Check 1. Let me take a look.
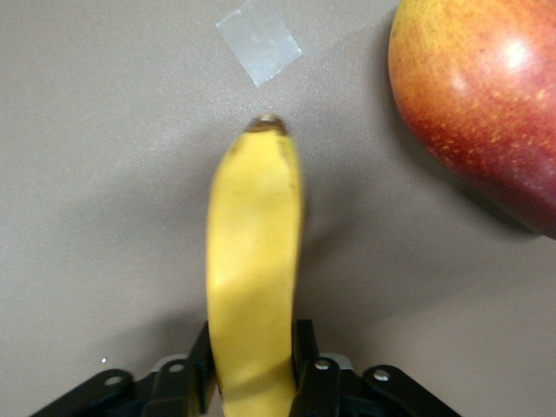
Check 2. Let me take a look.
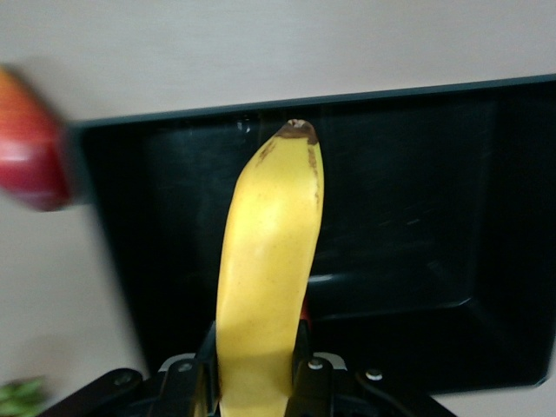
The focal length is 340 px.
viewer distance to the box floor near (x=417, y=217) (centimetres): 32.5
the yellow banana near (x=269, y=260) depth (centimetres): 12.3
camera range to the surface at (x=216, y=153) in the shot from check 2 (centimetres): 29.5
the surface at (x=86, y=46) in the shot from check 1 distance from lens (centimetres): 13.2
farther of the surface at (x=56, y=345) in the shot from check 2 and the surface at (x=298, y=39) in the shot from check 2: surface at (x=56, y=345) in the shot from check 2
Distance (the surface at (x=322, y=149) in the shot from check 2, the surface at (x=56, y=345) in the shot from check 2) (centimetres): 35.1
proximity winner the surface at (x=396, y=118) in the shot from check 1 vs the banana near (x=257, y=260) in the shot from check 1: banana near (x=257, y=260) in the shot from check 1
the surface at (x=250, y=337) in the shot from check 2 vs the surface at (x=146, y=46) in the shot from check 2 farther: surface at (x=146, y=46) in the shot from check 2
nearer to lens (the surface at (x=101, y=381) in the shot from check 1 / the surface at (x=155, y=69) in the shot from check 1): surface at (x=101, y=381) in the shot from check 1
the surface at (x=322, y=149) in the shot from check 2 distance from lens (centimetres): 29.7
